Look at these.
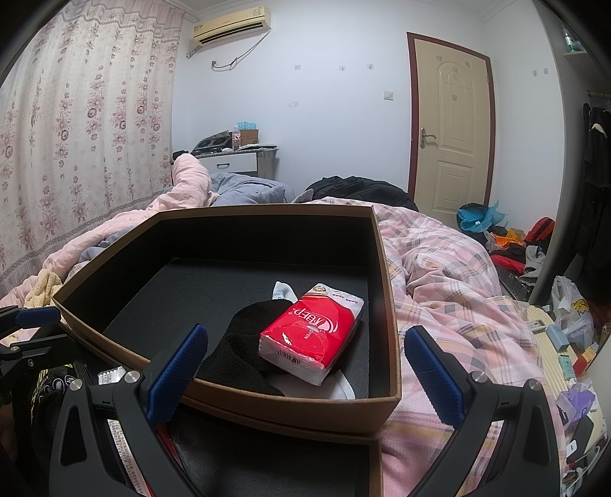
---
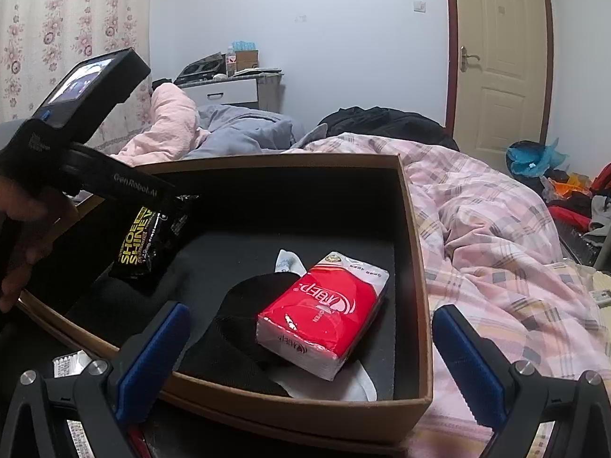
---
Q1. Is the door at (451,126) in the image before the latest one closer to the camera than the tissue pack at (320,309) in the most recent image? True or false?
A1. false

